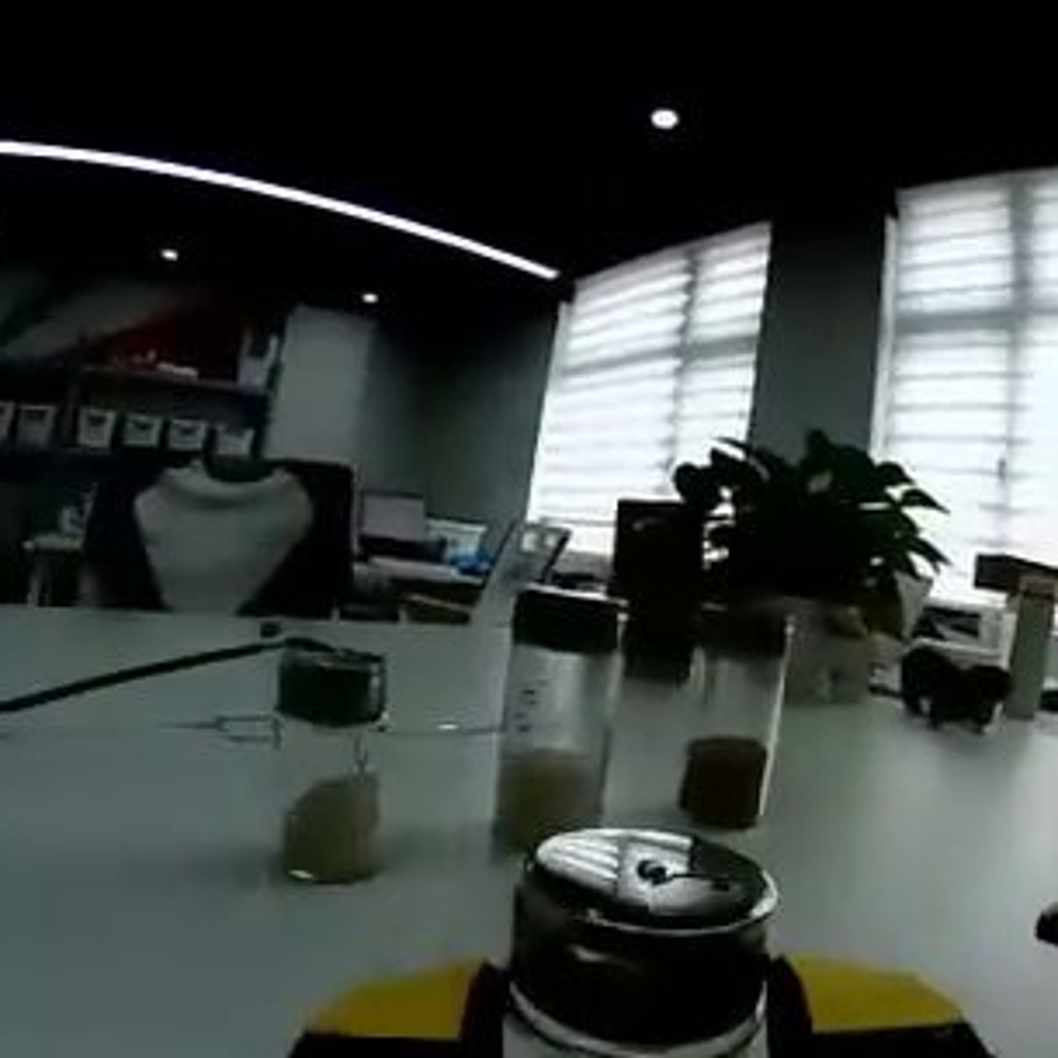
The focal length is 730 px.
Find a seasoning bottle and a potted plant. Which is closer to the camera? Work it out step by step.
Seasoning bottle: pixel (560, 698), depth ≈ 32.1 cm
Potted plant: pixel (813, 535), depth ≈ 95.8 cm
Comparison: 32.1 < 95.8
Closer: seasoning bottle
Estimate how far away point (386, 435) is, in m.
4.96
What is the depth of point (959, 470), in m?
2.39
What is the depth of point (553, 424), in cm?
425.7
